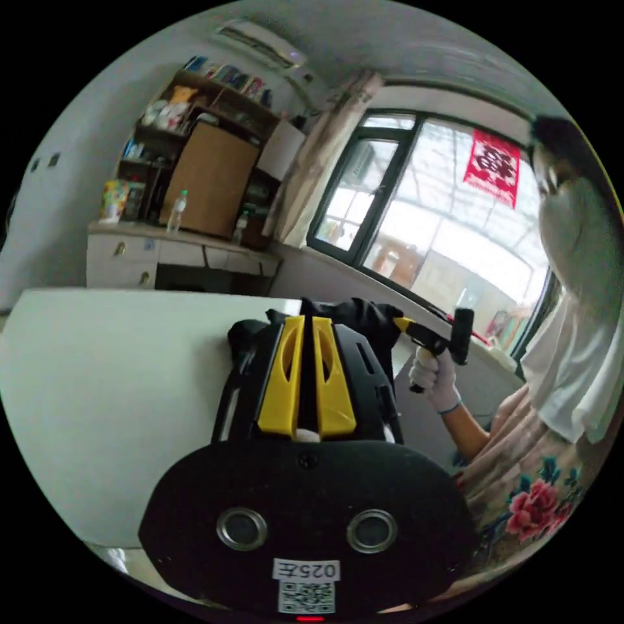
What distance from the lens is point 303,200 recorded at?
125.6cm

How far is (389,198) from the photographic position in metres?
1.323

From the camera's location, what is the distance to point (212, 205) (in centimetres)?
111.6

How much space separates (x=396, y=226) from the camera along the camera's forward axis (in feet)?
4.552

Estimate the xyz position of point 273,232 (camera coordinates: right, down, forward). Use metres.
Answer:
(-0.400, -0.795, 1.558)

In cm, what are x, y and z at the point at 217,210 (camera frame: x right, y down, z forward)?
(-78.5, -84.8, 117.2)

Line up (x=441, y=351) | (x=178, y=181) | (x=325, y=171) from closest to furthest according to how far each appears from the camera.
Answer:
(x=441, y=351) → (x=178, y=181) → (x=325, y=171)

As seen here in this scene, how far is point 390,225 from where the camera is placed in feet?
4.635

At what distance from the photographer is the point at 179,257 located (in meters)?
0.988

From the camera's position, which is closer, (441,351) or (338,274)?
(441,351)

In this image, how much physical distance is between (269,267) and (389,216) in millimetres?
1201

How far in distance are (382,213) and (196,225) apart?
60.39 inches

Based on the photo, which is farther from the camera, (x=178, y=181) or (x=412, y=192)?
(x=412, y=192)

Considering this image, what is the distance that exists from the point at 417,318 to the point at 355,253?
2.754 feet

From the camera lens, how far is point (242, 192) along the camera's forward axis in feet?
4.100

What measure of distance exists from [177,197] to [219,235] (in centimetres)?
47.6

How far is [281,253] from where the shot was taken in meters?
1.673

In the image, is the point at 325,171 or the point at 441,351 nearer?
the point at 441,351

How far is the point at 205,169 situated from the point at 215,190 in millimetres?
187

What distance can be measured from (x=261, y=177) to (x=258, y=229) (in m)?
0.510

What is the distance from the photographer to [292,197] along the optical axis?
4.210ft

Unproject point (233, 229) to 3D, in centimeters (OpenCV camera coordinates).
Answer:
(-71.4, -76.1, 135.8)

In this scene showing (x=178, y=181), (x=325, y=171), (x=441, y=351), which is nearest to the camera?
(x=441, y=351)
